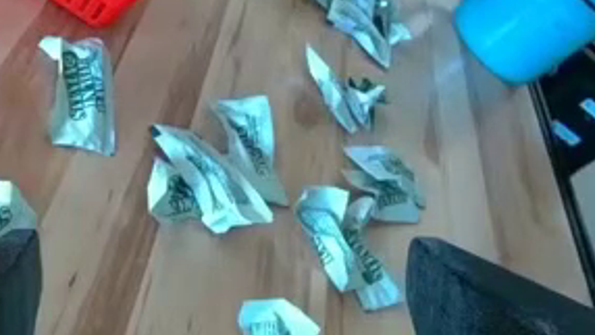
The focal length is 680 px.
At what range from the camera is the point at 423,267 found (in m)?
0.11

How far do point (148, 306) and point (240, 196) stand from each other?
70 millimetres

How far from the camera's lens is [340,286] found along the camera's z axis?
1.067 ft

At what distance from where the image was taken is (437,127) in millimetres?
508

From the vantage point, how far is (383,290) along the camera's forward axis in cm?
34.8

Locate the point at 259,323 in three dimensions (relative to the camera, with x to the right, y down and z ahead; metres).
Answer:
(-0.016, 0.063, 0.274)

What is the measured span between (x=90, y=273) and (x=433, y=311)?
162mm

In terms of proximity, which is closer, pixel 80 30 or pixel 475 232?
pixel 80 30

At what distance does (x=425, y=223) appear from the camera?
41.8cm

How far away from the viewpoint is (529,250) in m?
0.49

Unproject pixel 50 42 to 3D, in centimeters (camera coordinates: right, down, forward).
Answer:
(-10.8, -5.5, 28.2)

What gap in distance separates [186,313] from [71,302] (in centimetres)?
4.9

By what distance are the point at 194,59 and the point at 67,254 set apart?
0.503ft

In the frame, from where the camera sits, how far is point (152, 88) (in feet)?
1.05

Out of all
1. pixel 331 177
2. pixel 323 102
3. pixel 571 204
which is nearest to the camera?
pixel 331 177

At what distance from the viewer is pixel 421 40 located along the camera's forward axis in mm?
587

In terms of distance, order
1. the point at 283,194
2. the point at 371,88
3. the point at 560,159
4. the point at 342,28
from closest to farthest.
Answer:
the point at 283,194 < the point at 371,88 < the point at 342,28 < the point at 560,159

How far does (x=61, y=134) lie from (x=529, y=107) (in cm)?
50.2

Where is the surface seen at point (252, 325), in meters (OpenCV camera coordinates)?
(-0.019, 0.064, 0.273)

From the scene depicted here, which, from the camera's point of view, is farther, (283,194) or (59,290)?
(283,194)

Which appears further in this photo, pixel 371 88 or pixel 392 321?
pixel 371 88

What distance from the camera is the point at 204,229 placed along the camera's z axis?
291 millimetres
